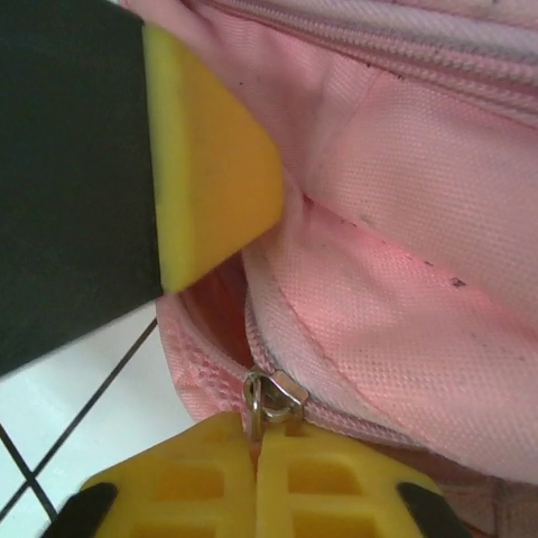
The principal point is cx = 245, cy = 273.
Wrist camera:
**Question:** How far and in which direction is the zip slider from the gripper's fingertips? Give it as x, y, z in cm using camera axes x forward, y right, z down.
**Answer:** (-0.7, 0.4, -1.0)

